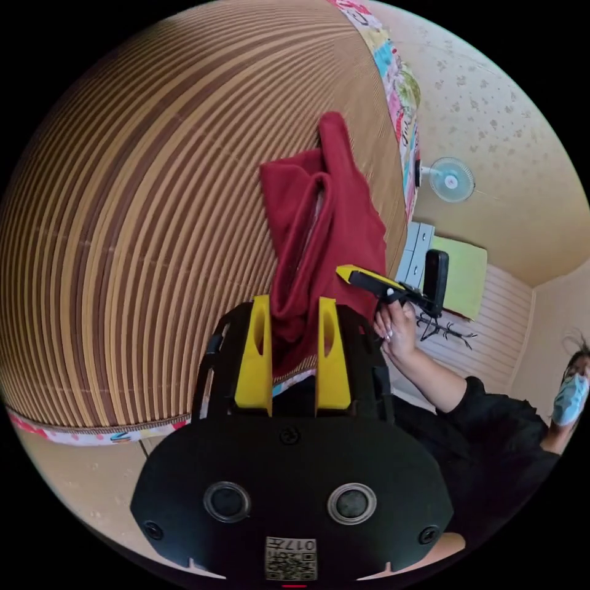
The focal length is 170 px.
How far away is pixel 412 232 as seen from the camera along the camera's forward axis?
6.309ft

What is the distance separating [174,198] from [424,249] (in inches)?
99.34

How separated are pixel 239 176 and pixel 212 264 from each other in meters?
0.084

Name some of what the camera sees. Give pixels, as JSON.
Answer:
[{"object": "striped bamboo mat", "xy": [135, 203]}]

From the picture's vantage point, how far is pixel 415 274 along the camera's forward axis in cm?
188.1

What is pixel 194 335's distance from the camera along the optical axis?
151 millimetres

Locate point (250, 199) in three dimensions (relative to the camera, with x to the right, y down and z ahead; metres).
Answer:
(-0.045, -0.097, 0.146)

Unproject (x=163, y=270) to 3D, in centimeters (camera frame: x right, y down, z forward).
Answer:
(-10.4, -2.3, 11.0)

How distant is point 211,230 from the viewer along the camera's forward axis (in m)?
0.129

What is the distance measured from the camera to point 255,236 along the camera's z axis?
16.8cm

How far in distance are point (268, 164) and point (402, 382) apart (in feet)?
9.428

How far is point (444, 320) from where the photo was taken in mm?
1923

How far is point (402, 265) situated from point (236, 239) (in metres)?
2.336

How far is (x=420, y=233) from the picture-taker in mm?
1865

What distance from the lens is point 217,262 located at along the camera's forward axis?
145 mm
